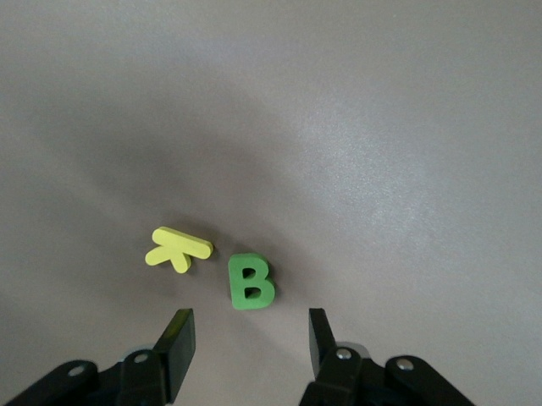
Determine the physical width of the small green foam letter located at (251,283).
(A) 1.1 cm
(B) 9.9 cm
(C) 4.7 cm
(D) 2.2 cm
D
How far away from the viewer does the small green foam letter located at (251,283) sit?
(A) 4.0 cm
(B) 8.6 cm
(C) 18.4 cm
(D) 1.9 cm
C
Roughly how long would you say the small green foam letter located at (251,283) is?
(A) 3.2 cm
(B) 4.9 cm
A
